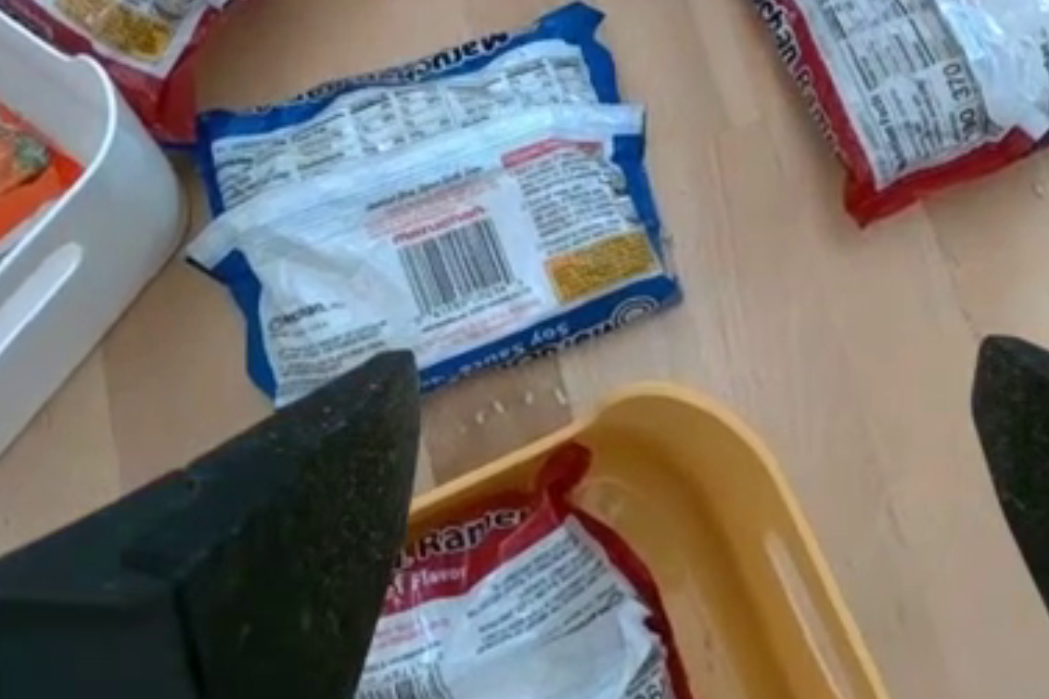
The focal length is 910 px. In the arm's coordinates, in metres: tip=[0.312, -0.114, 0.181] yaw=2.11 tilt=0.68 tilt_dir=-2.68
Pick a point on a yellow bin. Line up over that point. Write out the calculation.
Yellow bin: pixel (685, 485)
Going straight down, the gripper lands at: (603, 483)
Error right in the image: about 0.025 m
Error up in the image: about -0.002 m
Image right, in the arm's axes = (cos(yaw), sin(yaw)) = (cos(2.11), sin(2.11)) = (-0.513, 0.858)
Image up, in the arm's axes = (-sin(yaw), cos(yaw)) = (-0.858, -0.513)
Move = error right * image right + error up * image up = 0.025 * (-0.513, 0.858) + (-0.002) * (-0.858, -0.513) = (-0.011, 0.022) m
New position = tip + move = (0.312, -0.114) + (-0.011, 0.022) = (0.301, -0.092) m
Length of the move = sqrt((-0.011)^2 + 0.022^2) = 0.025 m
Lined up already (within 0.02 m)? 0.025 >= 0.02, so no
